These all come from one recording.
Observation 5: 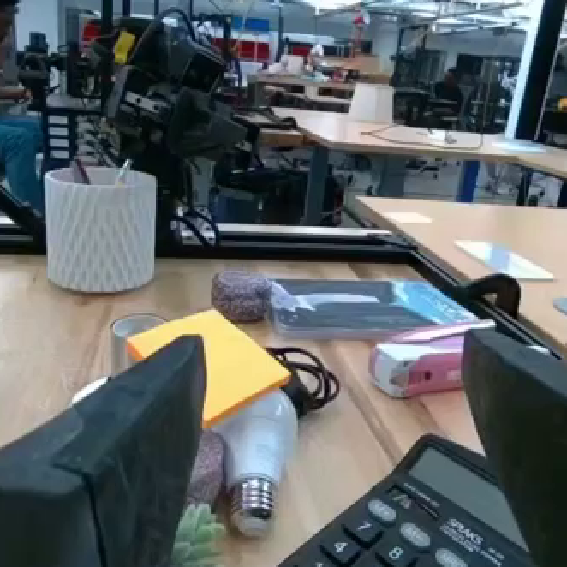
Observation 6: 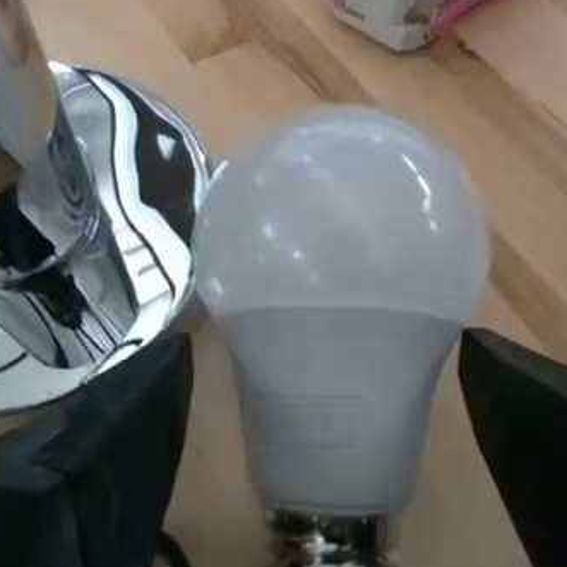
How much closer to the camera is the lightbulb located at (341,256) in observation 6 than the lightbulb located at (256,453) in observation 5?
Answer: 224 mm
